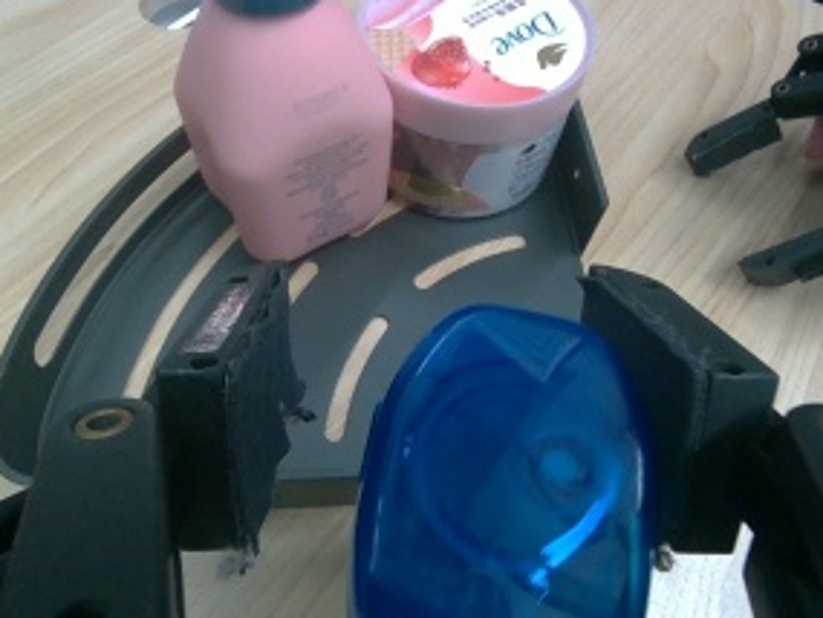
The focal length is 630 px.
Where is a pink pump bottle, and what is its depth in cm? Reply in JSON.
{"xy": [281, 96], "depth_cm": 20.0}
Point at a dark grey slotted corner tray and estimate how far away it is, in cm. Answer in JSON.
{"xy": [362, 290], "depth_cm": 27.0}
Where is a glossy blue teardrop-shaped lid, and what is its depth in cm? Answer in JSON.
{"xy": [503, 541], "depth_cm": 7.2}
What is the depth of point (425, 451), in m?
0.08
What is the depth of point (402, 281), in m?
0.27
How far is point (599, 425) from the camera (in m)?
0.08
